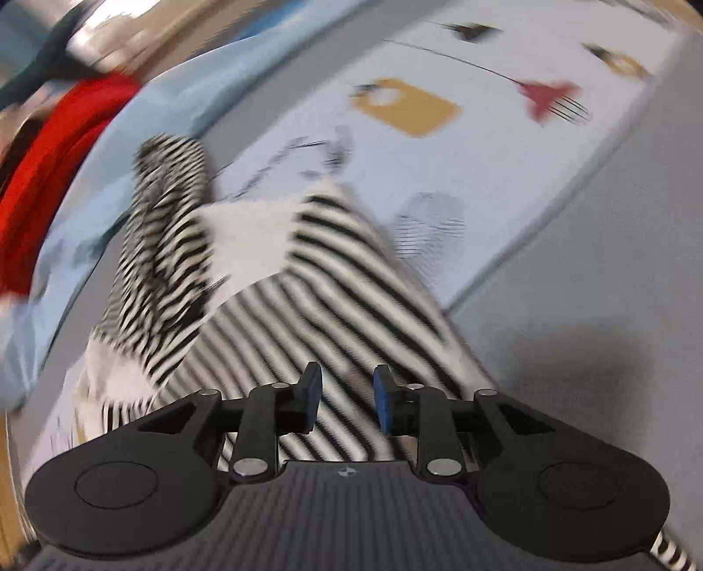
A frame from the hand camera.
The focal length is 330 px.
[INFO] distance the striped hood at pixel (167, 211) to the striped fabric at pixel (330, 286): 257 millimeters
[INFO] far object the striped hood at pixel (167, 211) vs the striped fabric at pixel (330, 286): the striped hood
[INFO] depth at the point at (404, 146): 264 millimeters
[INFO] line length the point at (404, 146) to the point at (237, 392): 247 millimeters
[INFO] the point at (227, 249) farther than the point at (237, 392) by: 69 millimeters
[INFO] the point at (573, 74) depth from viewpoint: 213 millimeters
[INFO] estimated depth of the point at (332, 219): 239 millimeters
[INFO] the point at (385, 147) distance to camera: 272 millimeters
